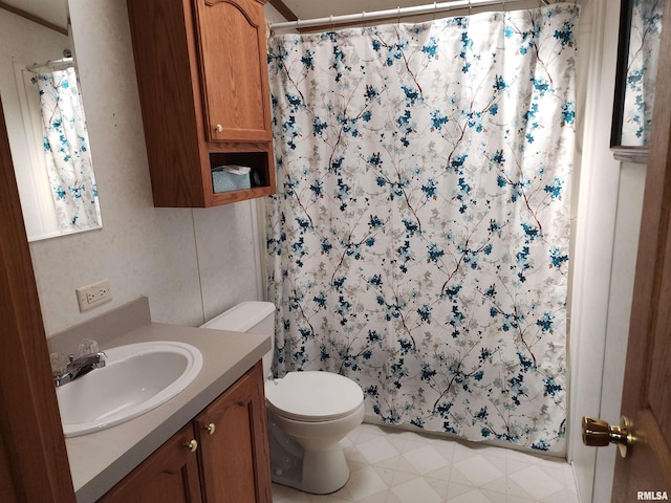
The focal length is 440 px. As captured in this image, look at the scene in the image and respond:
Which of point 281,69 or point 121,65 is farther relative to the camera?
point 281,69

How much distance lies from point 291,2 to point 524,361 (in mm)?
2161

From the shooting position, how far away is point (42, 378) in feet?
1.59

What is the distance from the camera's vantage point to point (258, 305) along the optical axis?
6.83 feet

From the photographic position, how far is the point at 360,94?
2.08 m

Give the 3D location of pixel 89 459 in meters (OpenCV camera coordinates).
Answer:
(-0.50, 0.42, 0.89)

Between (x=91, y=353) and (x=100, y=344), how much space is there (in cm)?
18

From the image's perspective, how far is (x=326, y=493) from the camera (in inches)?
76.6

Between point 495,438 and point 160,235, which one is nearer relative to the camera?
point 160,235

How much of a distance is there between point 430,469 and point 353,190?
139 cm

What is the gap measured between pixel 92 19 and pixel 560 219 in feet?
6.30

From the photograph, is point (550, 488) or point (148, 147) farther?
point (550, 488)

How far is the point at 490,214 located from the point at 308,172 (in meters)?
0.90

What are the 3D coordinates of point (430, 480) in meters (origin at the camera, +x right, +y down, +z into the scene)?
(0.43, 1.04, 2.00)

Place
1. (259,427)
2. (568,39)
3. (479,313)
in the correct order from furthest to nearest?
(479,313)
(568,39)
(259,427)

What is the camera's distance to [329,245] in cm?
229

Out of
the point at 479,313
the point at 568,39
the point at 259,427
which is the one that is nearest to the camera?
the point at 259,427

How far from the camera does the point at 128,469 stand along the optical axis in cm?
93

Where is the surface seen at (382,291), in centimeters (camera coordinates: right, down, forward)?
(24, 21, 225)

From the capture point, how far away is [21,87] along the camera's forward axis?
1.21m

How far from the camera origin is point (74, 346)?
137 centimetres

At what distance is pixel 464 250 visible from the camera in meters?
2.07

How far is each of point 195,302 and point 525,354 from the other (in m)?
1.53
